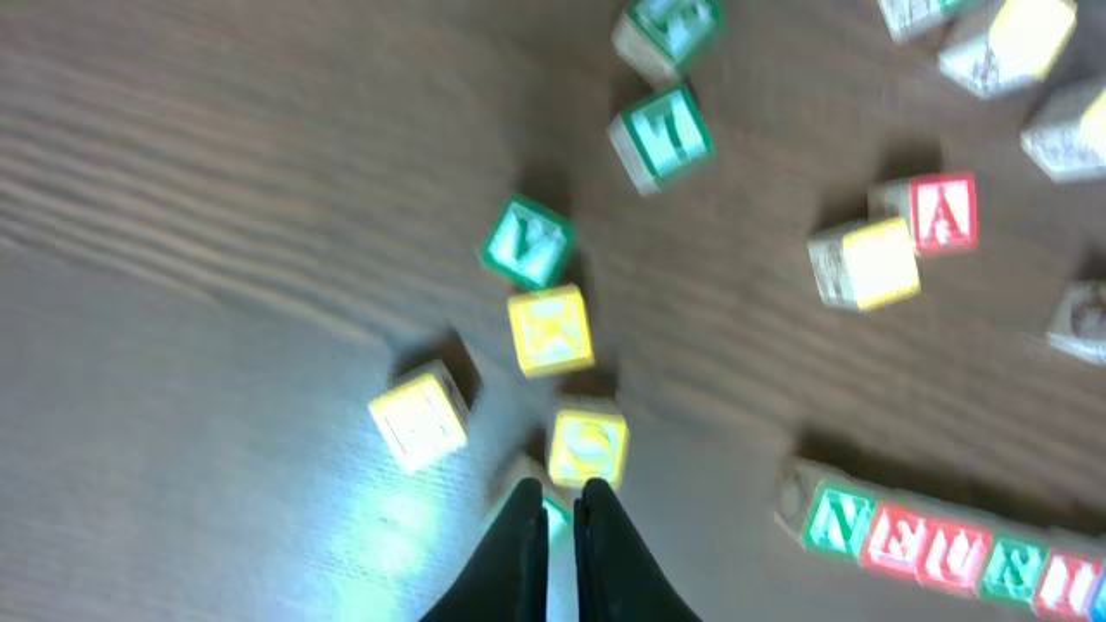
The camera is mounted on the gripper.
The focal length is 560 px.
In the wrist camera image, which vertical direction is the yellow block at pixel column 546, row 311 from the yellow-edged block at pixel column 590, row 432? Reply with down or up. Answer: up
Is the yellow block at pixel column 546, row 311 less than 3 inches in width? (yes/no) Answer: yes
